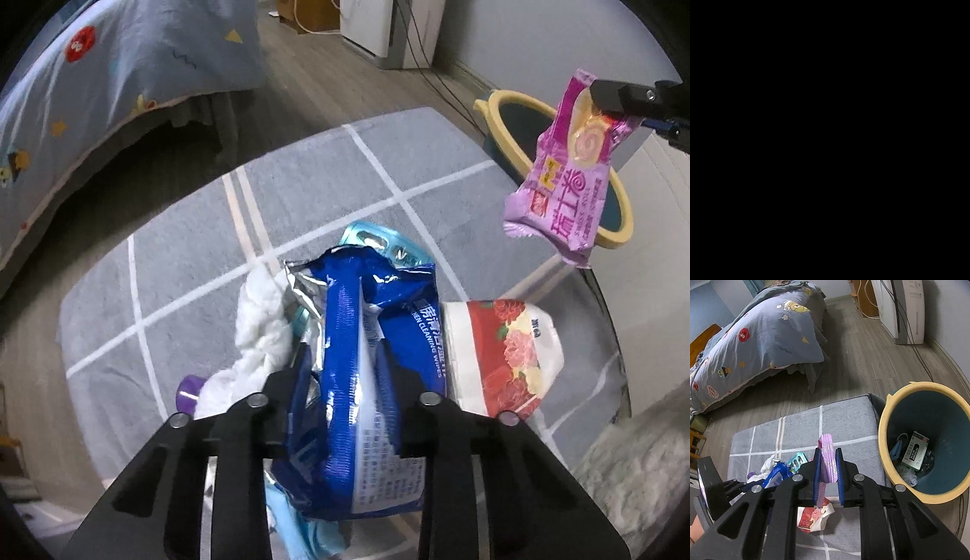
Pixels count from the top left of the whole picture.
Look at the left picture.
In camera coordinates, the surface at [198, 220] has a depth of 20 centimeters.
In this image, the depth of the grey checked rug at [194, 241] is roughly 20 centimeters.
The depth of the bin at [518, 107] is 26 centimeters.
